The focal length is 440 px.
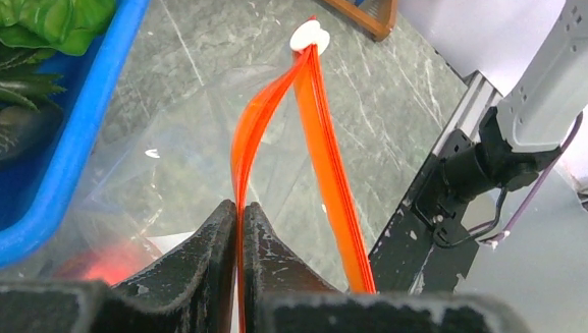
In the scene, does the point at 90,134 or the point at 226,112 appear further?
the point at 226,112

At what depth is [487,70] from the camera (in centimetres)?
82.1

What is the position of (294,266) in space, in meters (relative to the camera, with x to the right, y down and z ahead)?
(0.000, 0.020, 0.091)

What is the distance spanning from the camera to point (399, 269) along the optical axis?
20.45 inches

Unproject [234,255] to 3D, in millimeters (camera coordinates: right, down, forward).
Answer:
(-16, 23, 116)

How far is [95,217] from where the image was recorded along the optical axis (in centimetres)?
36.1

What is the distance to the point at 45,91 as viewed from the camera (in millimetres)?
334

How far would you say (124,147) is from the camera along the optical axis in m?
0.401

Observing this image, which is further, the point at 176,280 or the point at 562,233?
the point at 562,233

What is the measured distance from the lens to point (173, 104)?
17.70 inches

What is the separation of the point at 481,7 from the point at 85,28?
2.171 ft

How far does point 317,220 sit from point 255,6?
0.979 ft

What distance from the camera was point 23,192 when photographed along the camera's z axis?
1.072 feet

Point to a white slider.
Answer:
(310, 37)

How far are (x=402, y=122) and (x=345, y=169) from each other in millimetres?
150

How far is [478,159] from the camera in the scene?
1.879ft

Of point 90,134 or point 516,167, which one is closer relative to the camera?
point 90,134

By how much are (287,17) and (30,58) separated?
35.9cm
